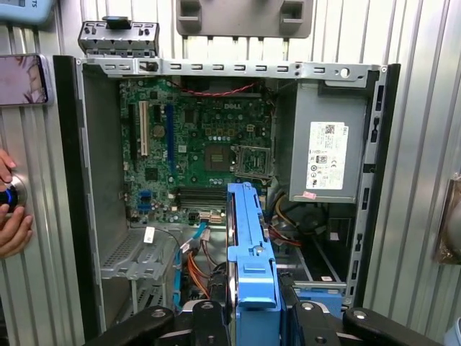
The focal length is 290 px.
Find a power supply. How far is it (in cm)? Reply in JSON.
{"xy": [323, 155], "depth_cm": 32.6}
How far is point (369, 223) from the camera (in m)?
0.332
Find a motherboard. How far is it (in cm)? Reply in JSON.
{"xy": [195, 144], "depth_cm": 46.8}
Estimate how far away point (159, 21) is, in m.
0.443
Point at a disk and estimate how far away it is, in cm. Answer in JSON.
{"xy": [248, 238], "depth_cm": 17.5}
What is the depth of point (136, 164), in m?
0.476
